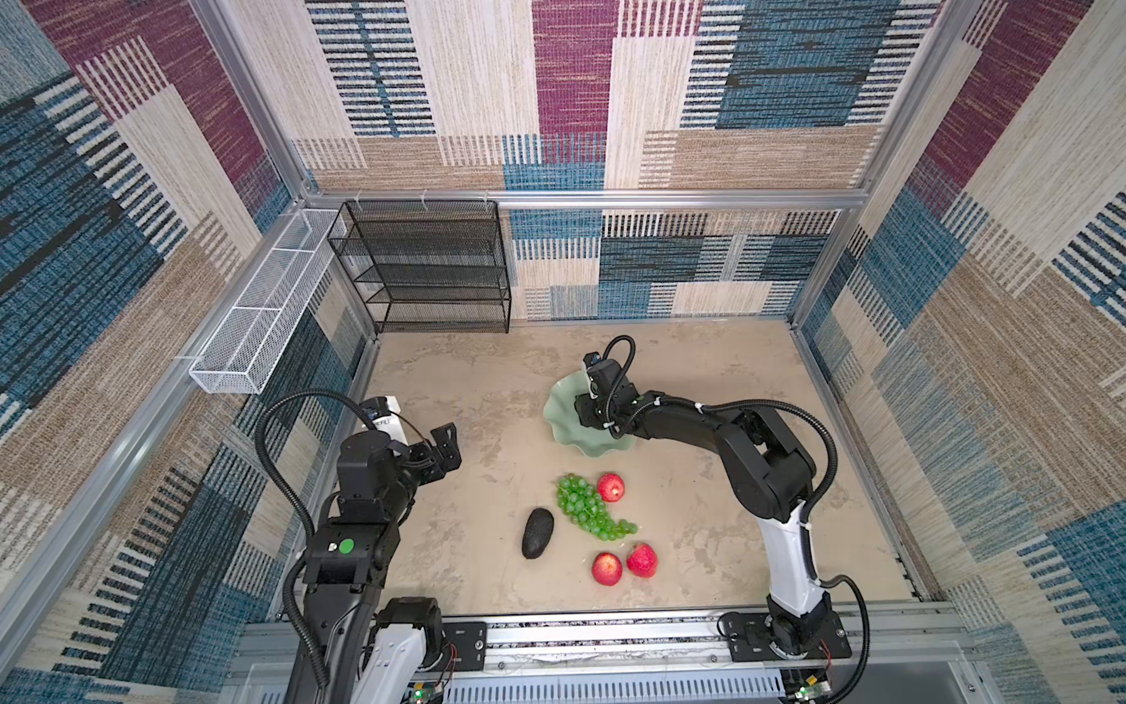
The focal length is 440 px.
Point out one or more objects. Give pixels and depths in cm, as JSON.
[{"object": "red apple near grapes", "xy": [611, 487], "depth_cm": 88.0}, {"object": "black wire shelf rack", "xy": [417, 266], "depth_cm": 112.2}]
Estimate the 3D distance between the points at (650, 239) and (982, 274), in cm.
61.5
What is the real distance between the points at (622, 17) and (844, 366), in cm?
88.2
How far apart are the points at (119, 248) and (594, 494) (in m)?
0.80
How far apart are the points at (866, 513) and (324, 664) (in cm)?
96.3
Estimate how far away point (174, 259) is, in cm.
64.9
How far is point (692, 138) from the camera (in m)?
0.89
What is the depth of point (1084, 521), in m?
0.58
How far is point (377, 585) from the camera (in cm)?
48.8
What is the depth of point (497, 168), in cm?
92.8
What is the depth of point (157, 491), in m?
0.62
